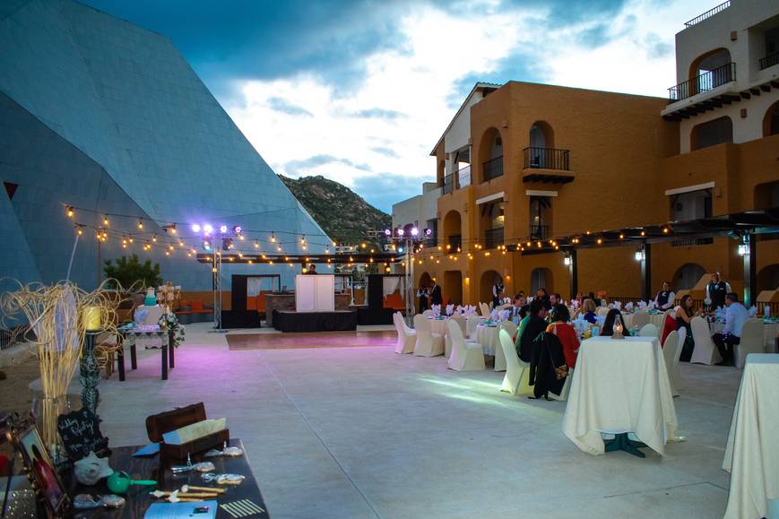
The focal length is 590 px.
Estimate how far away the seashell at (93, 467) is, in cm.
237.9
